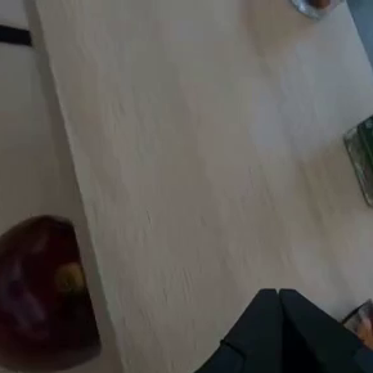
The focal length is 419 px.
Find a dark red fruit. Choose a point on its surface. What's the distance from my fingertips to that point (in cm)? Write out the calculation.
Where the fingertips would meet: pixel (279, 304), depth ≈ 10.9 cm
Dark red fruit: pixel (32, 294), depth ≈ 16.4 cm
Ahead = object depth - fingertip depth = 16.4 - 10.9 = 5.5 cm
Right of the fingertips ≈ -9.2 cm
Down from the fingertips ≈ 0.6 cm
Distance = √(ahead² + right² + down²) = √(5.5² + (-9.2)² + 0.6²) = 10.7 cm
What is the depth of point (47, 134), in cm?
26.8
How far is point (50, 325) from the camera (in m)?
0.165
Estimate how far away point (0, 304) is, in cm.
16.4
